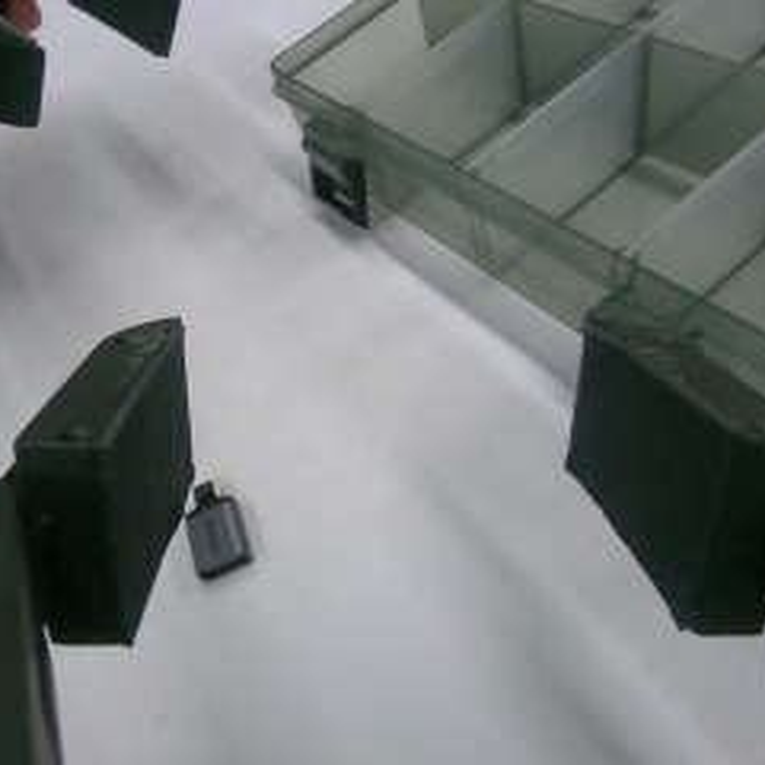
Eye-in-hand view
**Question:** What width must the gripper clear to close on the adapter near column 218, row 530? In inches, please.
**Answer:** 0.6in.

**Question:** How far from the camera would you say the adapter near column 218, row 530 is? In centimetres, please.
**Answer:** 17.8cm.

